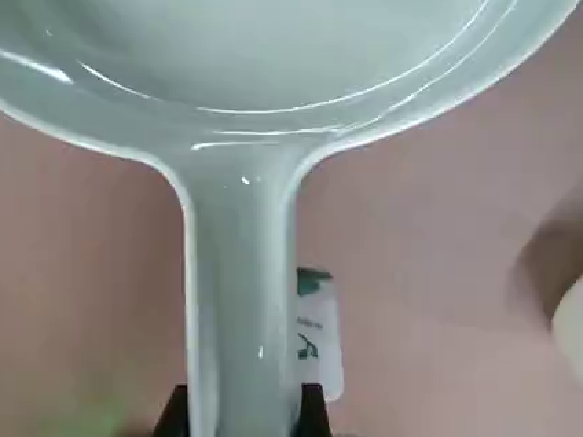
Operator: What's the range from the camera to the spot at (370, 318)?
Robot: roughly 57.9 cm
Operator: How far does the camera sit from the spot at (112, 209)?
Robot: roughly 52.1 cm
Operator: camera to the spot at (450, 96) distance pls
Robot: roughly 14.4 cm
Operator: What's the spatial distance between the spot at (370, 318) and the spot at (241, 309)?
Robot: roughly 45.7 cm
Operator: What distance separates the spot at (450, 96) from the spot at (36, 114)?
Robot: roughly 11.6 cm
Operator: The spot at (43, 272) or the spot at (241, 309), farther from camera?
Robot: the spot at (43, 272)
Operator: Estimate the distance between the camera and the spot at (451, 77).
Robot: roughly 15.9 cm
Operator: Calculate the distance from the spot at (451, 77) to the spot at (43, 272).
Robot: roughly 50.9 cm
